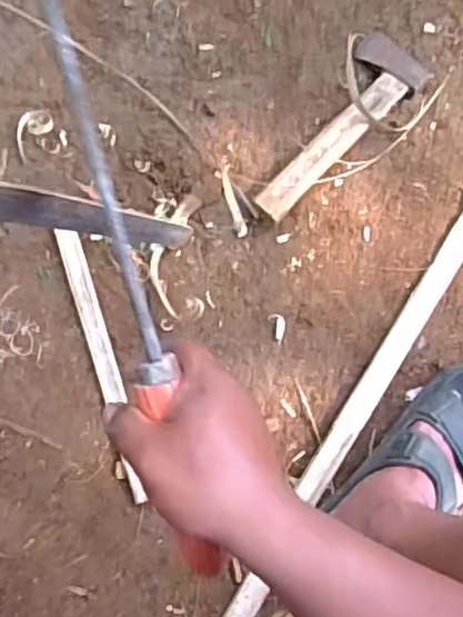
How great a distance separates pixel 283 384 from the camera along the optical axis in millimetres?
797

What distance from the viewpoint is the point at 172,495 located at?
36.3cm

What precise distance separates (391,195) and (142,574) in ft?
1.700

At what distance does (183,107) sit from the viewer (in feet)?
2.856

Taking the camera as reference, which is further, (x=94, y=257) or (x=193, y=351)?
(x=94, y=257)

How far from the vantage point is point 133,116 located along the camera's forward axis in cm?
86.3

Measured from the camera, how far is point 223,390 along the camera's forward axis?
39.1cm

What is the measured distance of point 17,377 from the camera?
30.41 inches

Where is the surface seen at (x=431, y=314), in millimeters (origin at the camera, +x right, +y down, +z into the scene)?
(231, 9, 826)

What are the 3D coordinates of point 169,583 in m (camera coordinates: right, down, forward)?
(-0.067, 0.293, 0.727)

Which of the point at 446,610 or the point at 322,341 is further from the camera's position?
the point at 322,341

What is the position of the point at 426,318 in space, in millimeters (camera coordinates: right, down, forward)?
(225, 14, 824)

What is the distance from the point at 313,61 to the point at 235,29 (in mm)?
99

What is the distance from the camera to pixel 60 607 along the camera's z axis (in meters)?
0.705

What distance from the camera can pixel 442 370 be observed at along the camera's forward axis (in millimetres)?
801

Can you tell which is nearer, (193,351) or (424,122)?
(193,351)

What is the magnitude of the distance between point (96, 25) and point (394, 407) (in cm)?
56.7

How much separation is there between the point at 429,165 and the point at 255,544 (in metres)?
0.641

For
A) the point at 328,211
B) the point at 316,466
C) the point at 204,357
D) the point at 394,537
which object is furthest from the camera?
the point at 328,211

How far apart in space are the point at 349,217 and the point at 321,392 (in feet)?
0.685

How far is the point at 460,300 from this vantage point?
837mm

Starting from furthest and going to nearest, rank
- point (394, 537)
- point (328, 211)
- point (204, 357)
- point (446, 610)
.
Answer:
point (328, 211), point (394, 537), point (204, 357), point (446, 610)

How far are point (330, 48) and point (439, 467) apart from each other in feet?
1.699
